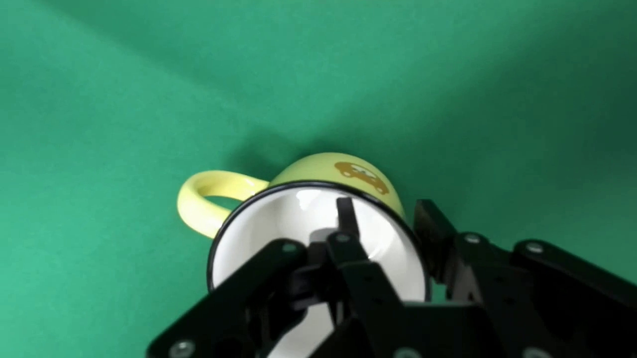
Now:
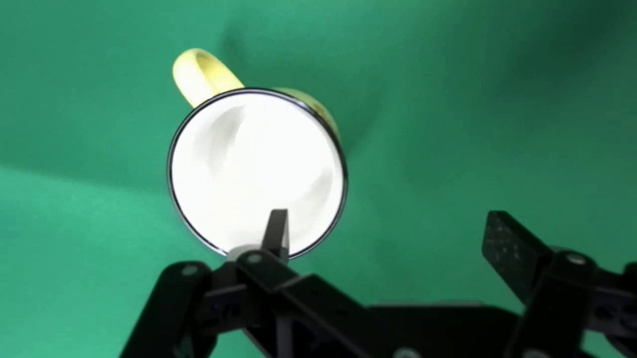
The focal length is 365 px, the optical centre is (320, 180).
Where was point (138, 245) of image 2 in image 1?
[125, 135]
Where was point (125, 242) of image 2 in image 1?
[109, 127]
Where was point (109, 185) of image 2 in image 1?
[114, 44]
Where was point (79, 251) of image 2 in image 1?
[46, 121]
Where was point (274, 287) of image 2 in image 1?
on the gripper
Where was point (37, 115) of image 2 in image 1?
out of view
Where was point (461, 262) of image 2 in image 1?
hidden
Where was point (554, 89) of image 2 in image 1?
out of view
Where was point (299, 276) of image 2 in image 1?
on the gripper
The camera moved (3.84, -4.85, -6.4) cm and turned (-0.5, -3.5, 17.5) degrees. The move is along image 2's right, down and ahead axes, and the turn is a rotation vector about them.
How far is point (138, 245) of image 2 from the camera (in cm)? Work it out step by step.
Same point in image 1: (125, 135)
Lens distortion: small
Corrected for the turn = (125, 135) rotated by (0.5, 3.5, -17.5) degrees = (148, 189)
Parallax in y = 189 - 245 = -56 px
Pixels from centre = 189 - 180 = 9 px
Depth = (focal length × move down - pixels from centre × move ahead) / parallax = (365 × (-4.85) - 9 × (-6.4)) / (-56) = (-1770.25 - (-57.6)) / (-56) = -1712.65 / (-56) = 30.6 cm
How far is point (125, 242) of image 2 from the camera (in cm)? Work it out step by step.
Same point in image 1: (109, 127)
Lens distortion: small
Corrected for the turn = (109, 127) rotated by (0.5, 3.5, -17.5) degrees = (131, 186)
Parallax in y = 186 - 242 = -56 px
Pixels from centre = 186 - 180 = 6 px
Depth = (focal length × move down - pixels from centre × move ahead) / parallax = (365 × (-4.85) - 6 × (-6.4)) / (-56) = (-1770.25 - (-38.4)) / (-56) = -1731.85 / (-56) = 30.9 cm
